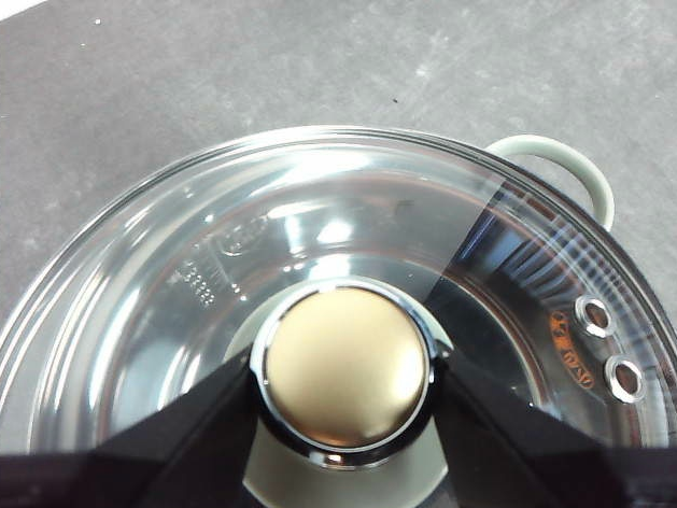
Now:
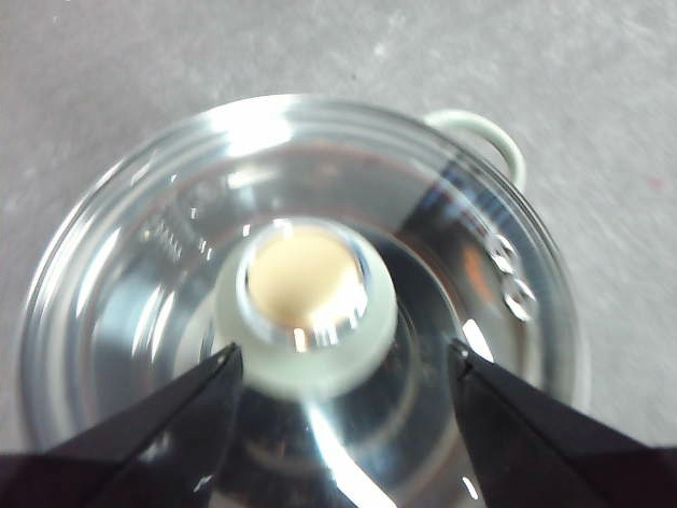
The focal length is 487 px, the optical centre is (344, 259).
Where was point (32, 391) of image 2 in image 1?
hidden
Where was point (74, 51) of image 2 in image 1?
[102, 77]
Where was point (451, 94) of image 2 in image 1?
[501, 116]
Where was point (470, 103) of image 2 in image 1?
[523, 127]
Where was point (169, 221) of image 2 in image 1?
[200, 265]
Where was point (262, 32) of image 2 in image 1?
[296, 55]
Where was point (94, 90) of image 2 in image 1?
[121, 118]
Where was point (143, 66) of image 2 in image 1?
[173, 92]
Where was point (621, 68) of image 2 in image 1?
out of view
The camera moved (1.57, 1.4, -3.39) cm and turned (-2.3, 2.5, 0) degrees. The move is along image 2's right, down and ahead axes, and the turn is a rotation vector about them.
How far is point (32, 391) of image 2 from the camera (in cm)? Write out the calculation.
Match in image 1: hidden, so can't triangulate
Estimated depth ≈ 20.5 cm
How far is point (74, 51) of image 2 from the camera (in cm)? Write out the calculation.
Match in image 1: (102, 77)
Lens distortion: small
Without the rotation = (102, 77) rotated by (2.3, -2.5, 0) degrees = (71, 50)
Shift in x = 71 - 74 = -3 px, too small to triangulate
Estimated depth ≈ 43.5 cm
